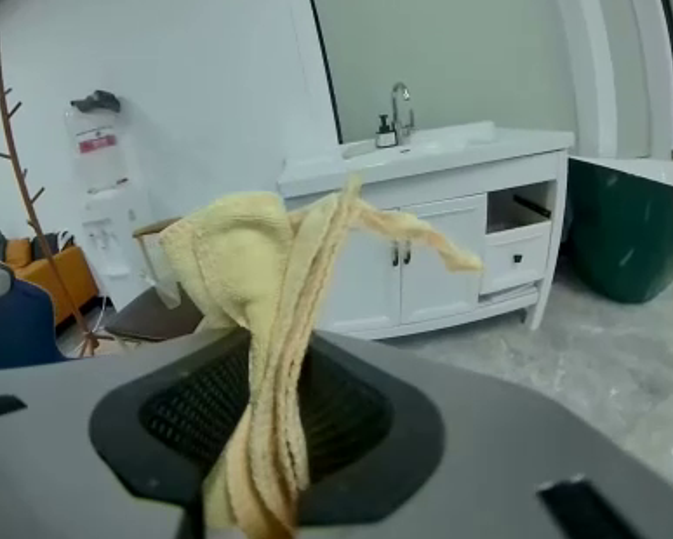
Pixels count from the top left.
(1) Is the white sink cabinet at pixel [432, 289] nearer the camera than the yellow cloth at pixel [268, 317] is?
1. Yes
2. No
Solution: 2. No
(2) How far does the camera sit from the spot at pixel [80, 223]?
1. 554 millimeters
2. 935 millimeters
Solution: 2. 935 millimeters
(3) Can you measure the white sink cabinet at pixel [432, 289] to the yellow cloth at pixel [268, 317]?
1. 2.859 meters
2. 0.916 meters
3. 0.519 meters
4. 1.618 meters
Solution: 2. 0.916 meters
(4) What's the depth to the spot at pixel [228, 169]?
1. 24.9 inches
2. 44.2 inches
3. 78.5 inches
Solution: 2. 44.2 inches
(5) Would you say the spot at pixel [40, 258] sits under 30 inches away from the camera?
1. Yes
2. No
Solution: 2. No
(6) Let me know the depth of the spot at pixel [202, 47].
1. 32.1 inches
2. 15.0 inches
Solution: 1. 32.1 inches
